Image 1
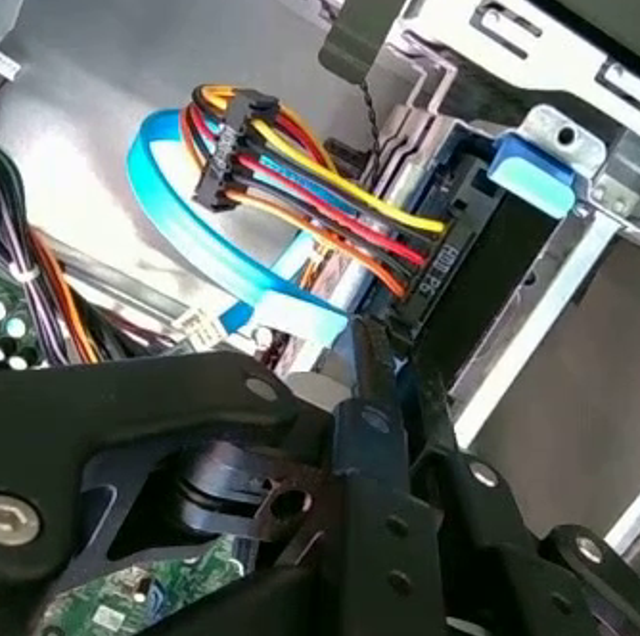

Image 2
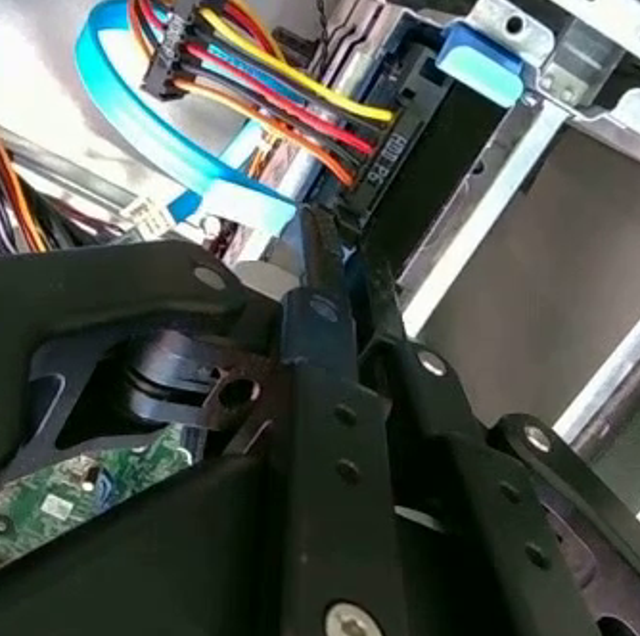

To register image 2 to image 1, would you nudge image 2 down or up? down
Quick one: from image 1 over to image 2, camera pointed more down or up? down
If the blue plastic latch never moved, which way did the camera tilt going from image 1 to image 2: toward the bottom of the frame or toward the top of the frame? toward the bottom of the frame
